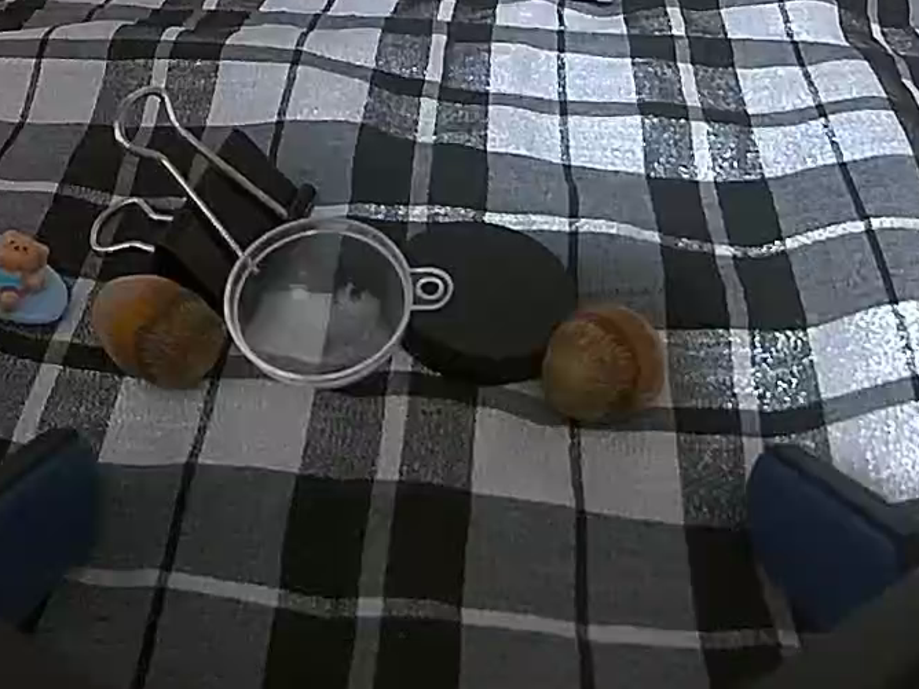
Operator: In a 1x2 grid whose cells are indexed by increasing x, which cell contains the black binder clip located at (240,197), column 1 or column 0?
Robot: column 0
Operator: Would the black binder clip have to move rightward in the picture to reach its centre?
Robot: yes
